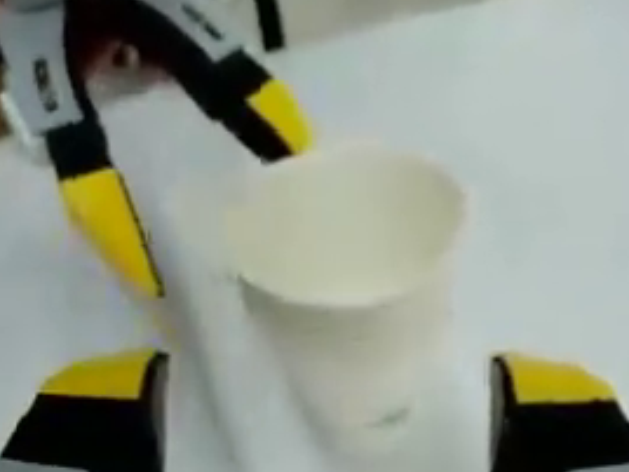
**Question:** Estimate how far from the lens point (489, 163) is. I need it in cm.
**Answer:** 35.3 centimetres

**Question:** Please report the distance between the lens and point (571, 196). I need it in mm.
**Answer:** 312 millimetres

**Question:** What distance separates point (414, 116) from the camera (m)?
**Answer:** 0.420 metres

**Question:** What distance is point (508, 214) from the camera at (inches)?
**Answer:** 12.2 inches

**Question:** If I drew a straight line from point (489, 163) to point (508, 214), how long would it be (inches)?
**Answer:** 2.3 inches

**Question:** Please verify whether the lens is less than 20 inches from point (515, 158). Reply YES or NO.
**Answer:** YES

